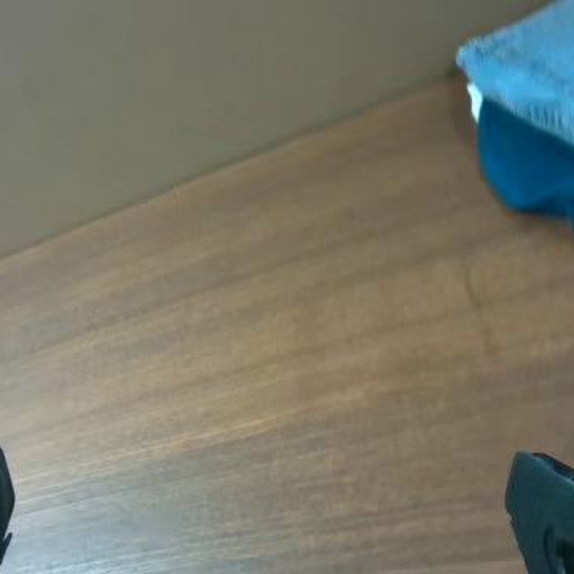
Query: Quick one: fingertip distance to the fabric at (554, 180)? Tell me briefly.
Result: That's about 12.7 inches.
